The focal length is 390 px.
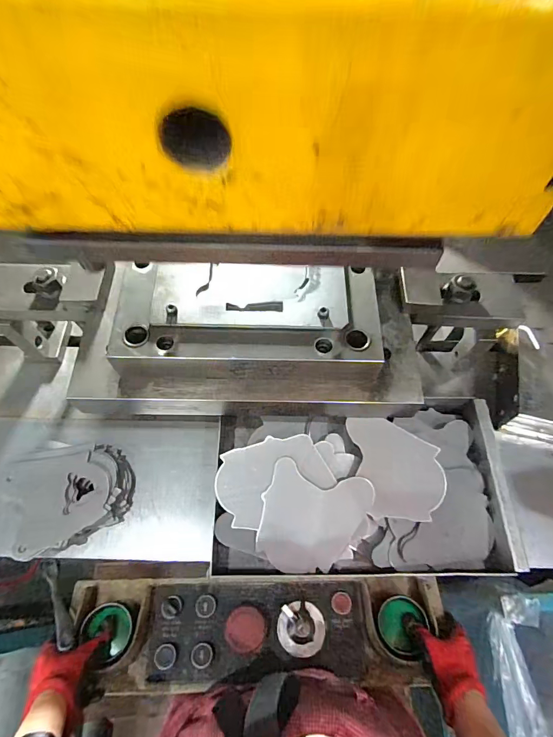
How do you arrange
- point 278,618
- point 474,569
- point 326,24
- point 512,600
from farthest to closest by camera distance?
point 512,600, point 278,618, point 474,569, point 326,24

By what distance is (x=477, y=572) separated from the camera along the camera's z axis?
507mm

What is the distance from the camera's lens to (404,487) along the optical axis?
508 millimetres

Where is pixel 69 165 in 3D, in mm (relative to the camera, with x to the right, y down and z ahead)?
(-74, -72, 145)

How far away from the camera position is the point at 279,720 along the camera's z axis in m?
0.34

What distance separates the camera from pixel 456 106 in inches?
4.97

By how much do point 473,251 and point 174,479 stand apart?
764 mm

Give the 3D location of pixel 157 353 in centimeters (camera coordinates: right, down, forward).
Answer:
(-13.6, -1.5, 45.0)

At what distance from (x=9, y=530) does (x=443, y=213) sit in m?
0.63

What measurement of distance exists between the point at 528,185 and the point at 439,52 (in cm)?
6.6

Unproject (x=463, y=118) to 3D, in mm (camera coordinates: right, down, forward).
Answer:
(60, -79, 130)

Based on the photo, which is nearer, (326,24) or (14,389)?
(326,24)

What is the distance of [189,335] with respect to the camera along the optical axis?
46.2 cm

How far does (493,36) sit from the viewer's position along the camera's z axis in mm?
111

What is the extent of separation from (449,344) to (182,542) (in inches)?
22.28

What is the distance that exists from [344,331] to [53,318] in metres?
0.41

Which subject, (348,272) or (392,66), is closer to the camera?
(392,66)

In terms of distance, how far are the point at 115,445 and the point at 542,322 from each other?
2.650 feet

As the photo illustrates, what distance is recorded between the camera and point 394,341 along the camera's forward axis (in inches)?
20.81

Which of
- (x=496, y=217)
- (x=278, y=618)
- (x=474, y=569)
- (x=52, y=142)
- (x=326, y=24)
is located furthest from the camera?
(x=278, y=618)

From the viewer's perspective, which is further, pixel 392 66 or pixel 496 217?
pixel 496 217

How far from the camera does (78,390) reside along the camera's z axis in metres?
0.49

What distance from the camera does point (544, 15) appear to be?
0.11m
